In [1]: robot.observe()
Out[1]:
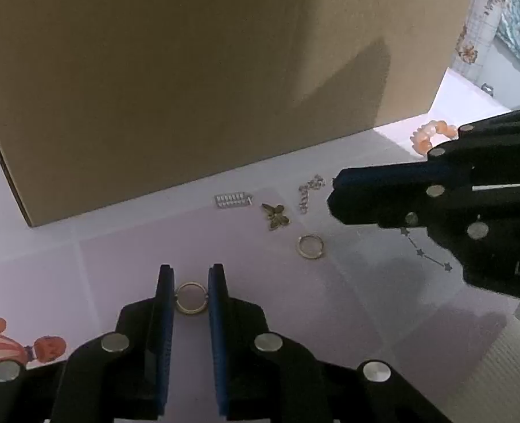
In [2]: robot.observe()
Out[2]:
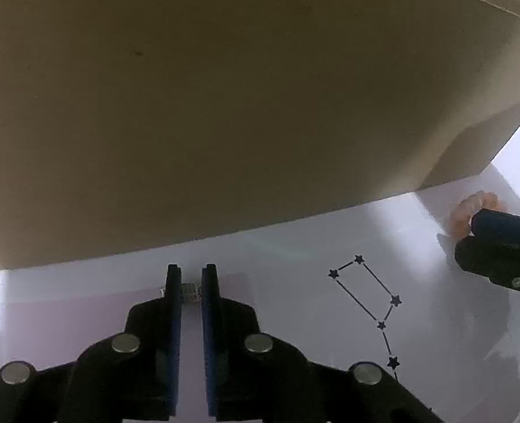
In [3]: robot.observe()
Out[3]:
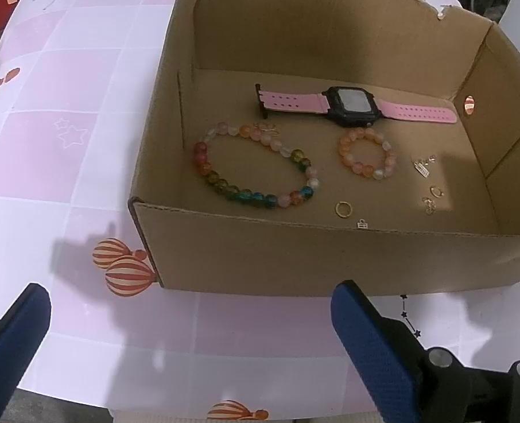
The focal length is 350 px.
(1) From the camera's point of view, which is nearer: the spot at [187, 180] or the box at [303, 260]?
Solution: box at [303, 260]
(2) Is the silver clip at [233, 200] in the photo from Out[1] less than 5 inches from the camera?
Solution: No.
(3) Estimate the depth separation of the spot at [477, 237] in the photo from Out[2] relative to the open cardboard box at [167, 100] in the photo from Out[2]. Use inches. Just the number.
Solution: 2.9
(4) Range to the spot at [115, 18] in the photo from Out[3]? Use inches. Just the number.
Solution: 14.4
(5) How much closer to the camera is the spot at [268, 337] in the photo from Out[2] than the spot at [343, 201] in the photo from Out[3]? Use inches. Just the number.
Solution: 7.5
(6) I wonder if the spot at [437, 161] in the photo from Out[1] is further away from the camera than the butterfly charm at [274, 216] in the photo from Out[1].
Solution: No.
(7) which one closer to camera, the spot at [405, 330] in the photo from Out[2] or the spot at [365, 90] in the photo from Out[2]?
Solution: spot at [365, 90] in the photo from Out[2]
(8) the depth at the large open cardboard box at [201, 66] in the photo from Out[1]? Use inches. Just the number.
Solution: 4.9
